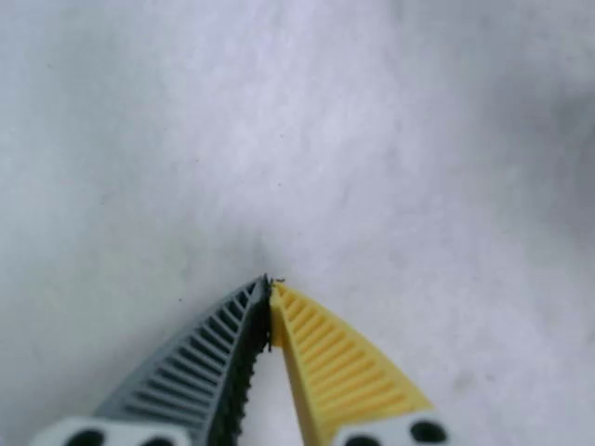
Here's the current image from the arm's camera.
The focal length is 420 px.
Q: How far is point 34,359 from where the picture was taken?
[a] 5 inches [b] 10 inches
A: [a] 5 inches
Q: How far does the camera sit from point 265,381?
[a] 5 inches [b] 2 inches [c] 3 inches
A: [a] 5 inches
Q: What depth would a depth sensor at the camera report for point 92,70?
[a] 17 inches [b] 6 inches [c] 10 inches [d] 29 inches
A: [b] 6 inches
